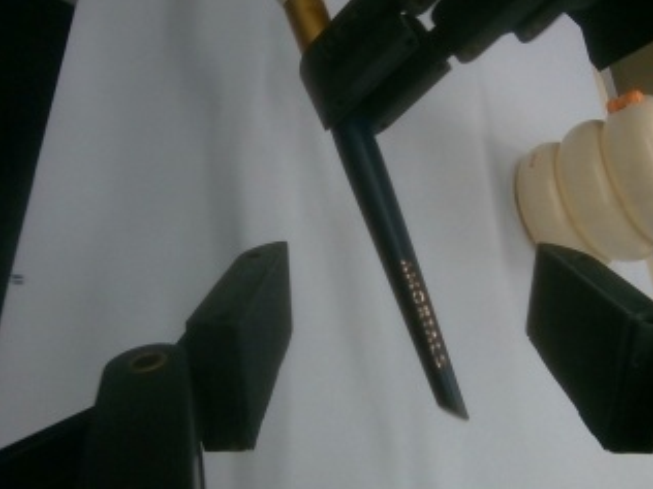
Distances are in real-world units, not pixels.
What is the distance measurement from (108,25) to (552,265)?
0.568ft

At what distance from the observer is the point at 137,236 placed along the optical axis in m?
0.159

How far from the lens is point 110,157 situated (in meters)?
0.160

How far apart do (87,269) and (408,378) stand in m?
0.140

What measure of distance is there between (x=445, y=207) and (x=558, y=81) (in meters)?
0.262

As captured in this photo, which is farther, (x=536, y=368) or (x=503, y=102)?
(x=503, y=102)

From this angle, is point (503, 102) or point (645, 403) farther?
point (503, 102)

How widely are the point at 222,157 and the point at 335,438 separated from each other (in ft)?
0.398

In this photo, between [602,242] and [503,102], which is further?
[503,102]

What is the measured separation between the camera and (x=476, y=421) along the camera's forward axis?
227 millimetres

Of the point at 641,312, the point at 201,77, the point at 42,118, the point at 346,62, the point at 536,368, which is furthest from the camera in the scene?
the point at 536,368

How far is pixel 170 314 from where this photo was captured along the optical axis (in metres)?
0.158

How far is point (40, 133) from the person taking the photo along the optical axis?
0.150m

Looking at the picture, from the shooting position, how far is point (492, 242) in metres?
0.279

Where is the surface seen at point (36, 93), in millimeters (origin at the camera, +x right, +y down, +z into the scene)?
(-92, -48, 152)

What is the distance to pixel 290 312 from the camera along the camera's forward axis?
0.099m

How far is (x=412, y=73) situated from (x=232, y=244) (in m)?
0.092

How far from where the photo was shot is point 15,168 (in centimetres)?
14.3

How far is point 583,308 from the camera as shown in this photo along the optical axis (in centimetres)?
7.9

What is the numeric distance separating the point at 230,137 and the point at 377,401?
12.9cm

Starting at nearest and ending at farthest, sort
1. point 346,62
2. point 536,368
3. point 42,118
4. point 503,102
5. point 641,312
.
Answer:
1. point 641,312
2. point 346,62
3. point 42,118
4. point 536,368
5. point 503,102

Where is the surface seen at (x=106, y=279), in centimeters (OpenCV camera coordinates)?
(-6.9, 1.1, 15.0)

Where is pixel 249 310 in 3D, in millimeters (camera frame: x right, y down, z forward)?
(-12, 10, 72)
